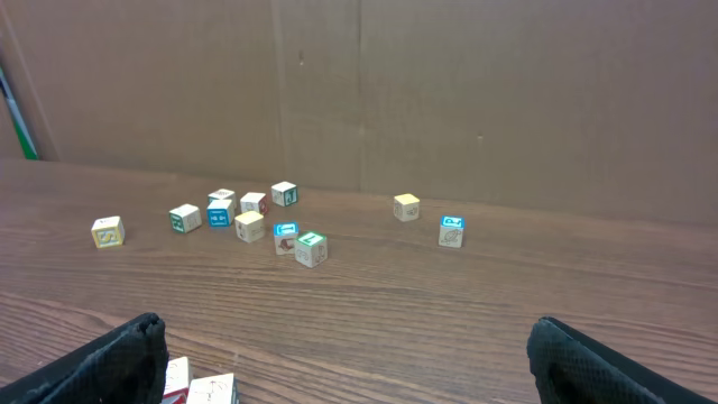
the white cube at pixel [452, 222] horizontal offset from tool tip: Right by 12.6 cm
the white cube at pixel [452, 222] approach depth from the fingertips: 35.6 cm
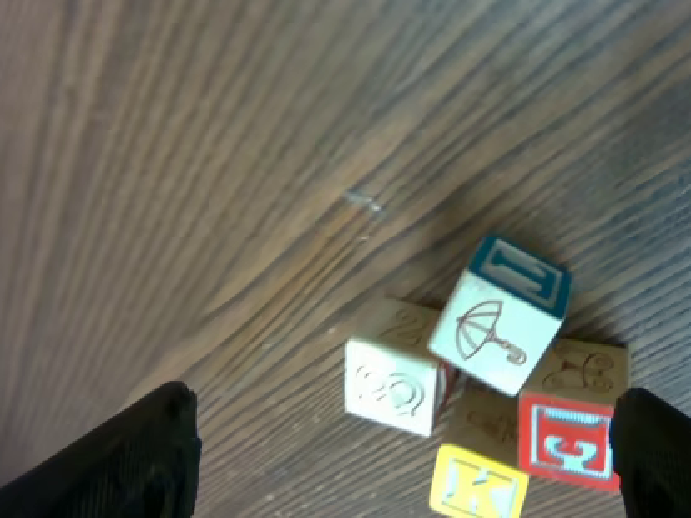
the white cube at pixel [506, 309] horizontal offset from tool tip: Right by 2.4 cm
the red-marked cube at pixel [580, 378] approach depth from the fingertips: 5.3 cm
